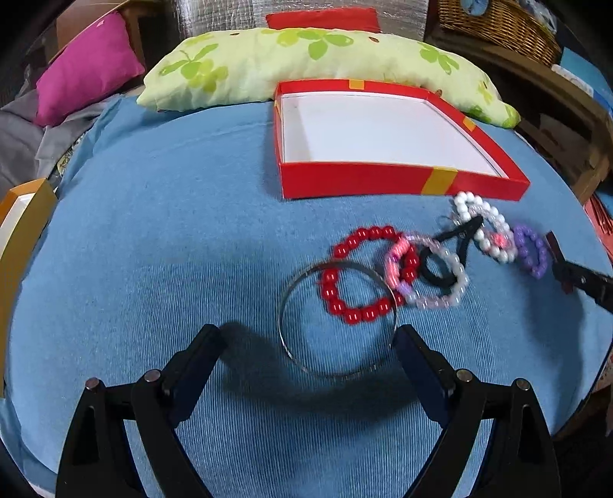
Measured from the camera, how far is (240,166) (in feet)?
0.658

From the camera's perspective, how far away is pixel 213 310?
0.125 m

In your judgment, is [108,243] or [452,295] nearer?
[452,295]

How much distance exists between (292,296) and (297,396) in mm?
54

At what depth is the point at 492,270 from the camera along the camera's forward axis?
0.133m

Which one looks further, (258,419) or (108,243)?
(108,243)

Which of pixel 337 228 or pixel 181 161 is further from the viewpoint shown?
pixel 181 161

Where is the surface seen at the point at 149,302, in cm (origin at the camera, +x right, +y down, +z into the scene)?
(-10.1, 2.6, 12.6)

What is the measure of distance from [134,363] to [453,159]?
13.19 inches

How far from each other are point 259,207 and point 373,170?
0.283ft

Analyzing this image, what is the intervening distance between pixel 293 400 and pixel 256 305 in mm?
55

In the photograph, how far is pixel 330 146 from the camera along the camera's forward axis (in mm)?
207

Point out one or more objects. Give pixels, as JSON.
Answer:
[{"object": "white bead bracelet", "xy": [483, 232]}, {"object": "red bead bracelet", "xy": [362, 274]}, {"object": "silver bangle", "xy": [337, 320]}, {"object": "black hair tie", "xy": [436, 279]}]

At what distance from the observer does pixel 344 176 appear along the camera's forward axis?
156mm

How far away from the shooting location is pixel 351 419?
0.314ft

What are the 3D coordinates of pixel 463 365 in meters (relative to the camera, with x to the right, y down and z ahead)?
(0.090, 0.059, 0.103)

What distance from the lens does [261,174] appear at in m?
0.192

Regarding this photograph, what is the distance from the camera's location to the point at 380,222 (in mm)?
157
